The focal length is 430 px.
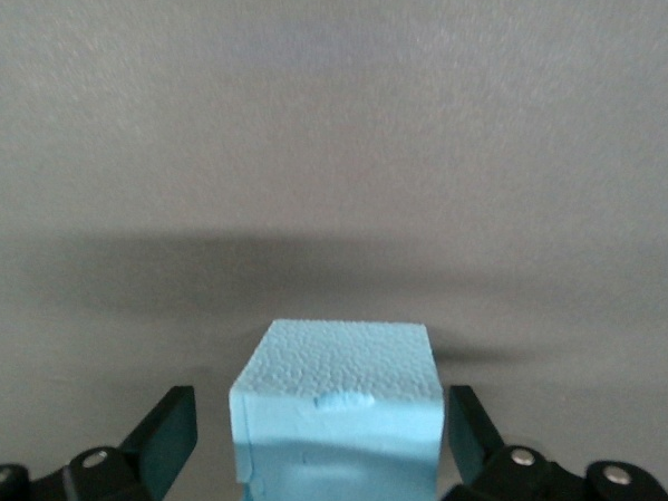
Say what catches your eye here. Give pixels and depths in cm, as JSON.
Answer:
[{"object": "blue block", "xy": [337, 369], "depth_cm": 12.9}]

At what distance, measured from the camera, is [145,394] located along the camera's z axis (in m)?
0.181

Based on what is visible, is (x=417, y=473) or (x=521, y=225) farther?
(x=521, y=225)

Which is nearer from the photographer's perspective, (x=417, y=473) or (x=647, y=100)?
(x=417, y=473)

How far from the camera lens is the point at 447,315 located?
166 millimetres

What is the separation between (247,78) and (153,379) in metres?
0.126

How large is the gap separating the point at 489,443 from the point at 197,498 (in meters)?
0.139

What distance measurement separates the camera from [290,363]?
0.435 feet

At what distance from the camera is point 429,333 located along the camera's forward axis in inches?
6.61

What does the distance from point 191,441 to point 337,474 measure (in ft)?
0.196

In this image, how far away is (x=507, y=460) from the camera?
0.336ft

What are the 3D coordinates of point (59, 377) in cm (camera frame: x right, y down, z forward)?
(-11.6, 5.4, 18.3)

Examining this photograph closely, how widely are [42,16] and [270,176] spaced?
9.9 cm

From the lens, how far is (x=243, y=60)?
0.153 m

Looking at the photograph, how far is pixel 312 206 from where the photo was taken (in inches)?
6.37

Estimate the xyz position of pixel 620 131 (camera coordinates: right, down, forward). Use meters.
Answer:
(0.101, -0.042, 0.149)

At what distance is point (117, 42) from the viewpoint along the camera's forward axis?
0.509 feet
